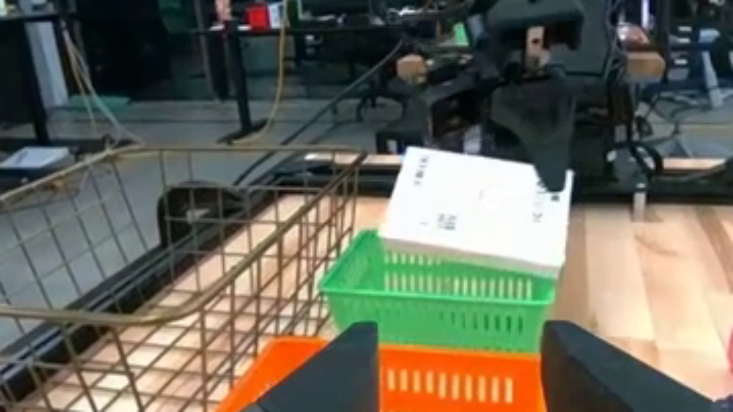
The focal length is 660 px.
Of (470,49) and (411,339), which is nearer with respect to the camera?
(411,339)

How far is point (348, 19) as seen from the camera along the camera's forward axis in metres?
4.42

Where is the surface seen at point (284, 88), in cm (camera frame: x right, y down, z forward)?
(-55.8, -80.9, 468.5)

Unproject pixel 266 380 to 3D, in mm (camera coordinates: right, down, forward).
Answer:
(-52, 92, 348)

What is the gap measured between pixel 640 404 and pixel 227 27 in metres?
4.68

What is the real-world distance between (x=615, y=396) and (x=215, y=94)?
4.91 m

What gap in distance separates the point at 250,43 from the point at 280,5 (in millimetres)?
368

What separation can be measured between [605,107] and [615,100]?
0.01 m

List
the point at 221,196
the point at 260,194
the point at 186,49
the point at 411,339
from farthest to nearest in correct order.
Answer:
the point at 186,49
the point at 260,194
the point at 221,196
the point at 411,339

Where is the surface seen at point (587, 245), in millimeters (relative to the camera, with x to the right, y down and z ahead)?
(207, 38, 609)

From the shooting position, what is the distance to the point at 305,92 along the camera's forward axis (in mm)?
4669

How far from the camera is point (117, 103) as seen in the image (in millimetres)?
4865

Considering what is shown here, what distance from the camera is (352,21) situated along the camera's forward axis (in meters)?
4.41

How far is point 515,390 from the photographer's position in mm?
336

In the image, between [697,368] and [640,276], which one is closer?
[697,368]

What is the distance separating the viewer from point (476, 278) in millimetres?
475

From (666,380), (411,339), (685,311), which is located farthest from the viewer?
(685,311)

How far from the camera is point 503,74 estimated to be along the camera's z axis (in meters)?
0.47

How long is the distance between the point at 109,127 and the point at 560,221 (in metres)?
4.67

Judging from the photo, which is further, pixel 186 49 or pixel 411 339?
pixel 186 49

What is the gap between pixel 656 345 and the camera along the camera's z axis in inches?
17.25

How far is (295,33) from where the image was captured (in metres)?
4.44

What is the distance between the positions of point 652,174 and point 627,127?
0.220 ft
